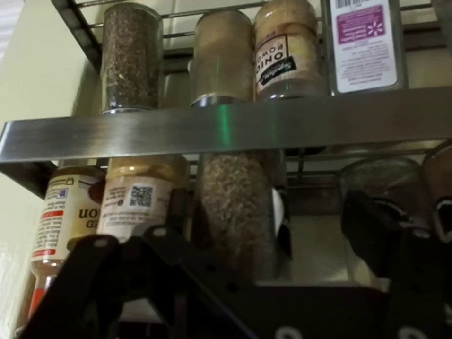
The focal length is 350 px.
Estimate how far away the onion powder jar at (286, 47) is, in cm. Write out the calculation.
Physical span ≈ 3.9 cm
Edge pixels: (254, 51), (317, 45)
Span in pixels = √((317 − 254)² + (51 − 45)²) = 63 px
Distance from the camera = focal length × physical span / span in pixels = 350 × 3.9 / 63 = 21.7 cm
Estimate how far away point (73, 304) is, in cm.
8.6
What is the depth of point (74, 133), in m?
0.167
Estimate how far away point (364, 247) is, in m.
0.143
